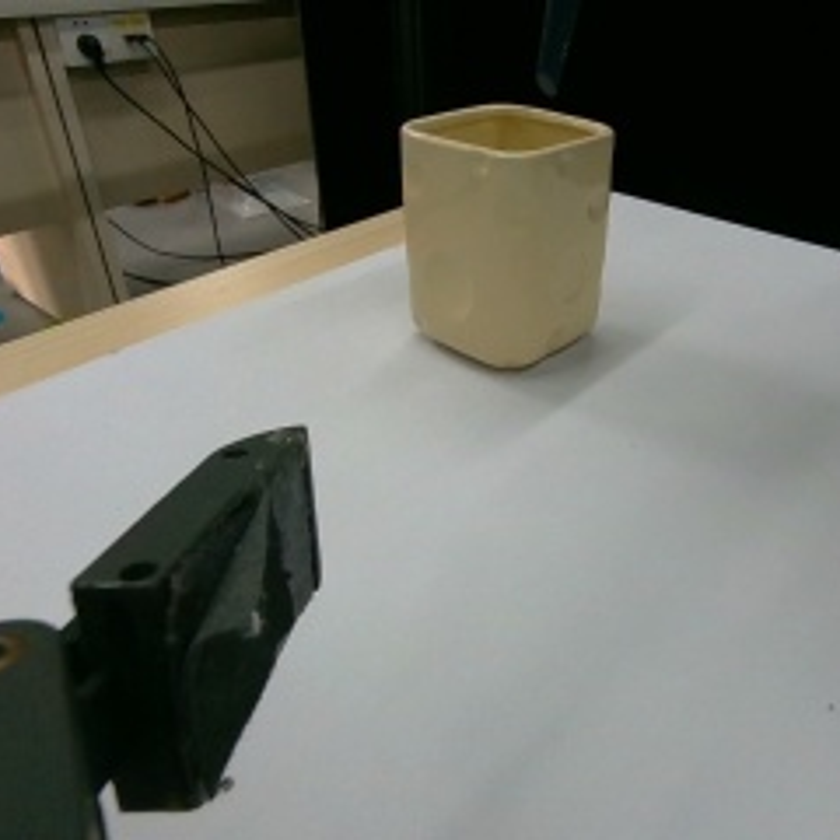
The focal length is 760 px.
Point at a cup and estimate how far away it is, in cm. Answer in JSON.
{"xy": [505, 232], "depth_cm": 34.3}
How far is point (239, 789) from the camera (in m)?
0.20
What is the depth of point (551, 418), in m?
0.36
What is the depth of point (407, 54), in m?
1.10
